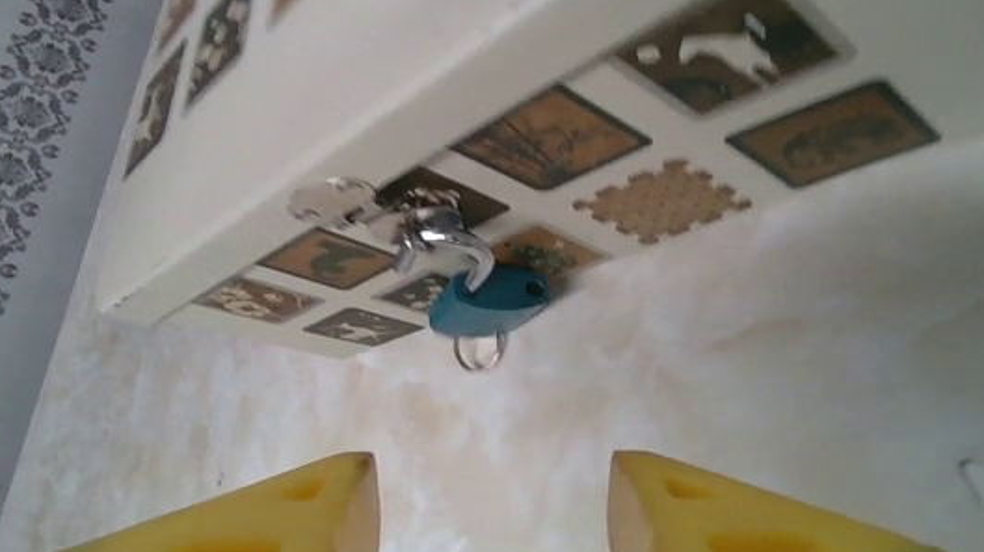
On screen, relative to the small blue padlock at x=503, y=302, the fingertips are lower.
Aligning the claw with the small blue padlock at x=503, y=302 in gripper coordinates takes 0.003 meters right and 0.025 meters down.
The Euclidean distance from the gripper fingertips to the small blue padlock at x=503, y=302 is 0.087 meters.
